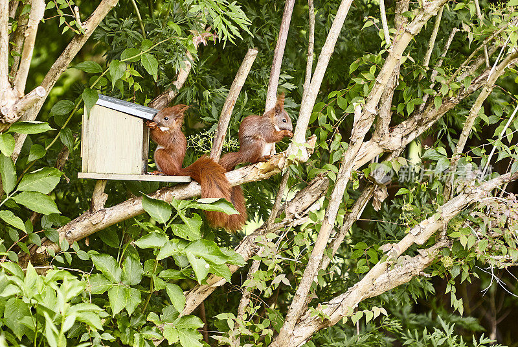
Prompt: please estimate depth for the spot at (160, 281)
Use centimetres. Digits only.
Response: 167.0

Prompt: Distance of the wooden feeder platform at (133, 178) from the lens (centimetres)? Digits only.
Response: 174.9

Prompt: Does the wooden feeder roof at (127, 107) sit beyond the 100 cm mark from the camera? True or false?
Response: True

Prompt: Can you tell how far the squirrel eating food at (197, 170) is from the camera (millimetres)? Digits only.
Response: 1852

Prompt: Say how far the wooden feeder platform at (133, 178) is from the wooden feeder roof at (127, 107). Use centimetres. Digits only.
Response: 16.6

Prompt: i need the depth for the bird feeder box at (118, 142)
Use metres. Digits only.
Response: 1.767

